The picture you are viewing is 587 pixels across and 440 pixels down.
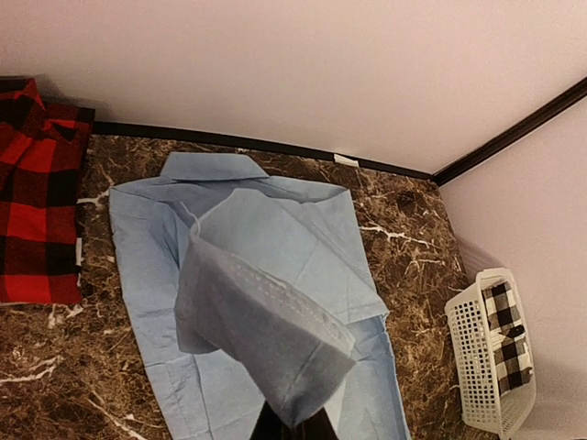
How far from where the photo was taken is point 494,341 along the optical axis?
588 millimetres

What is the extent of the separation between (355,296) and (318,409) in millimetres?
379

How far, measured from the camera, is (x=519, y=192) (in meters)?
0.642

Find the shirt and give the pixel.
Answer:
(276, 238)

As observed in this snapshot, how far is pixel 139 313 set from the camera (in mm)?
301

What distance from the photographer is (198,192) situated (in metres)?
0.377

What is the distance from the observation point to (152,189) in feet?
1.088

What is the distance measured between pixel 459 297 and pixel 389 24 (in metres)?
0.503

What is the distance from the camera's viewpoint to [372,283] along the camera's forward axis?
490mm

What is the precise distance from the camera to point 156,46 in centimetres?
29.5

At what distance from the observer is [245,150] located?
0.471 m

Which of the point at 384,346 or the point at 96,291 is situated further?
the point at 384,346

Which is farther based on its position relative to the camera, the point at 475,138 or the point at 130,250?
the point at 475,138

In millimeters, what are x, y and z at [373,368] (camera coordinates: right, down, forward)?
(129, 216, 413)

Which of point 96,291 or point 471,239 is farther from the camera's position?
point 471,239

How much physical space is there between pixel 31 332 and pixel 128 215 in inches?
6.68

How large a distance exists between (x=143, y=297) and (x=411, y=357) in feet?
1.444

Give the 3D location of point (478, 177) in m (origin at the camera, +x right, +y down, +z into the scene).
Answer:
(0.526, -0.119, 0.742)
